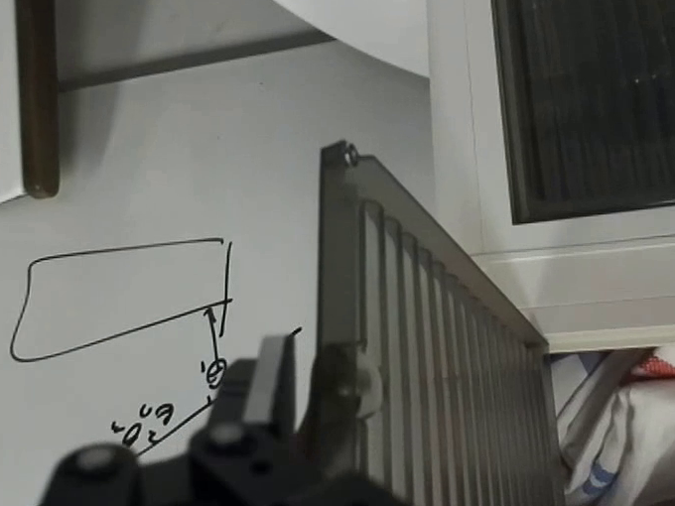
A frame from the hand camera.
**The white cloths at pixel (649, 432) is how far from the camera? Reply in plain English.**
0.342 meters, roughly.

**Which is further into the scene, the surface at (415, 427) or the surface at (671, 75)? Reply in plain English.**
Probably the surface at (671, 75).

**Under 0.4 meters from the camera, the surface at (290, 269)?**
nope

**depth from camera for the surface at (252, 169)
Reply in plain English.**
It's about 0.784 meters away.

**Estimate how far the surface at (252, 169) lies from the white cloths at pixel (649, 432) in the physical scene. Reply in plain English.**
About 0.532 meters.

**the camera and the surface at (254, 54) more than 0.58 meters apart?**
yep

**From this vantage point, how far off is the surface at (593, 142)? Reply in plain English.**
Approximately 0.375 meters.

